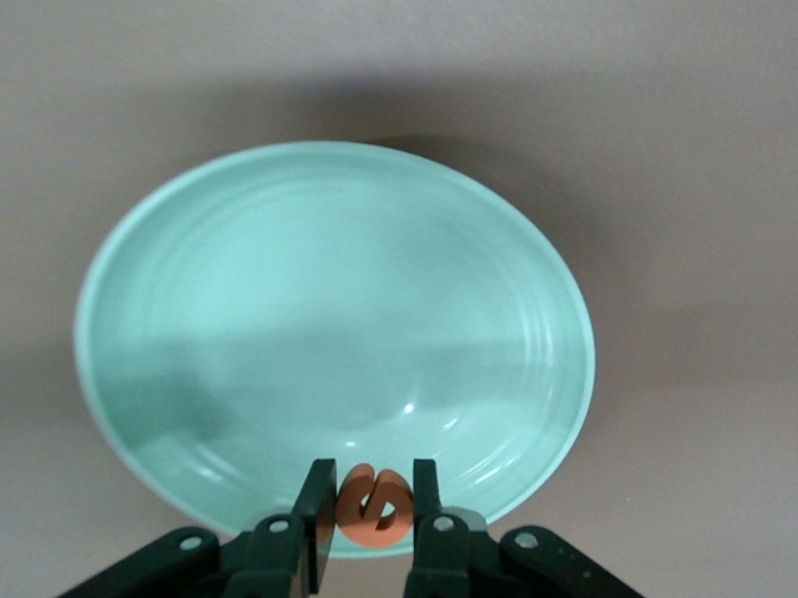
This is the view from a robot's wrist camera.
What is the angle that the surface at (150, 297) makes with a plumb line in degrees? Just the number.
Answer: 58
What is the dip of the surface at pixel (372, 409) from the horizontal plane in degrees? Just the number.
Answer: 2
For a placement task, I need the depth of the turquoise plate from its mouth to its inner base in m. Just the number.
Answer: 0.023
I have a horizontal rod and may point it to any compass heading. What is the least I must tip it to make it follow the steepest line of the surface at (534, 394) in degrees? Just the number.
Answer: 32
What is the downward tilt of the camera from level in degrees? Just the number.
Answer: 63
